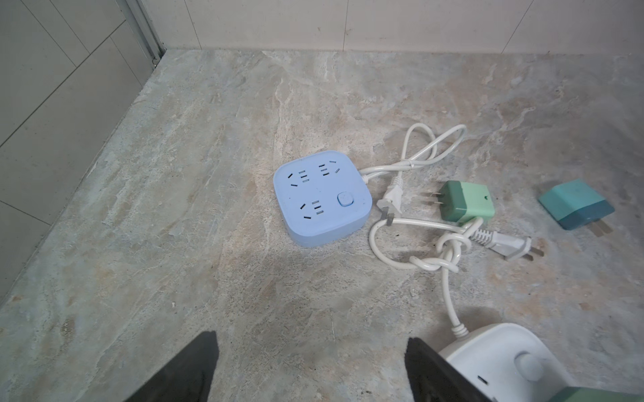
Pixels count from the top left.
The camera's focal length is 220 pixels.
In the camera's image, would moving the blue square socket at column 322, row 197 straight to the left head it toward the loose green plug at column 465, row 202?
A. yes
B. no
Answer:
B
If the blue square socket at column 322, row 197 stays put and the loose green plug at column 465, row 202 is nudged so they touch, which way is the loose green plug at column 465, row 202 nudged, left or right, as the camera sees it?
A. left
B. right
Answer:
A
